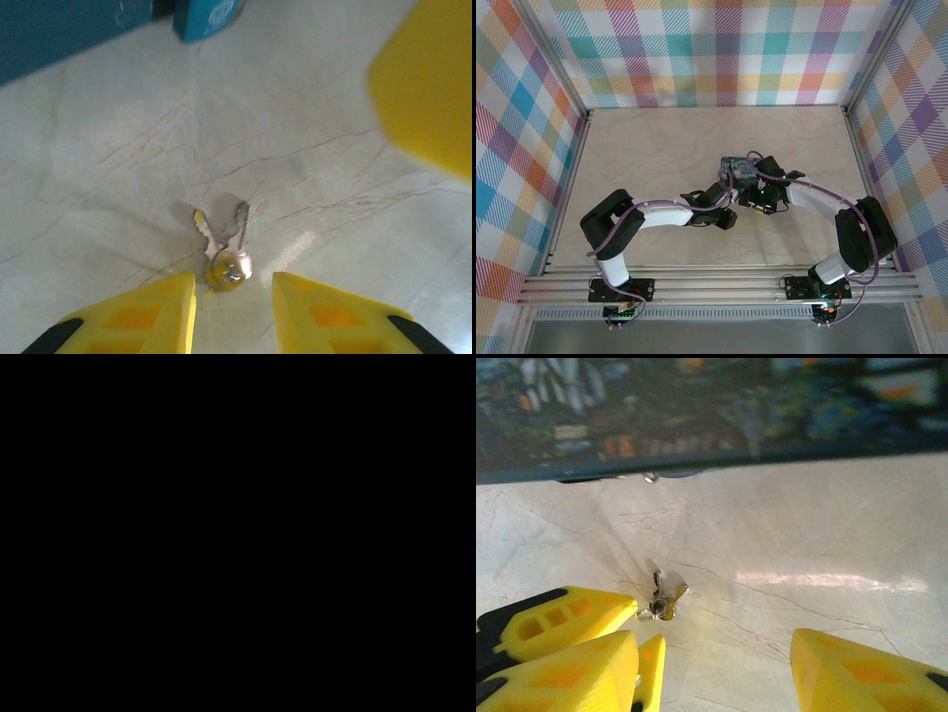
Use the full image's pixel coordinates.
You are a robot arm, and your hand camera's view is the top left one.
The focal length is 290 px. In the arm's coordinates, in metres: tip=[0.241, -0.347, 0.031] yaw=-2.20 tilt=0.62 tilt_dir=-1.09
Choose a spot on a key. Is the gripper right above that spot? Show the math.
Key: at (233, 267)
Going straight down, the gripper lands at: (224, 278)
Offset right in the picture ≈ 0.003 m
Offset up in the picture ≈ 0.004 m
Picture right, in the arm's axes = (cos(yaw), sin(yaw)) = (cos(-2.20), sin(-2.20)) = (-0.589, -0.808)
Picture up, in the arm's axes = (-sin(yaw), cos(yaw)) = (0.808, -0.589)
Move = offset right × picture right + offset up × picture up = 0.003 × (-0.589, -0.808) + 0.004 × (0.808, -0.589) = (0.001, -0.005) m
Target = tip + move = (0.241, -0.347) + (0.001, -0.005) = (0.242, -0.352) m
Distance to move = √(0.001² + (-0.005)²) = 0.005 m
Lined up (within 0.02 m)? 0.005 < 0.02, so yes
